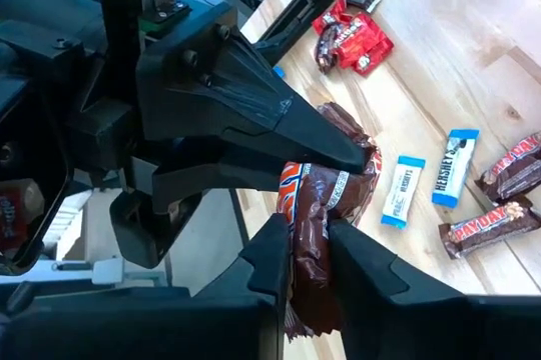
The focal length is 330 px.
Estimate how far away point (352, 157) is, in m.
0.117
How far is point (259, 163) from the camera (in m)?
0.131
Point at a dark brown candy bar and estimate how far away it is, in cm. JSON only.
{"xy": [512, 219], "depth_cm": 32.7}
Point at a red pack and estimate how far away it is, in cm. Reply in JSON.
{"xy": [334, 15], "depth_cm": 55.6}
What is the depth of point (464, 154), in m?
0.379
